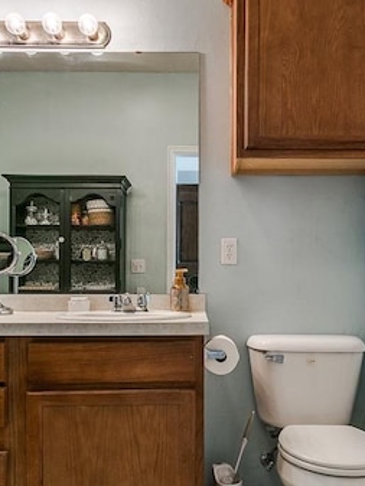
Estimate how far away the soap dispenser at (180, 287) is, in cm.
220.1
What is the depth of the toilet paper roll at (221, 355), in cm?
201.0
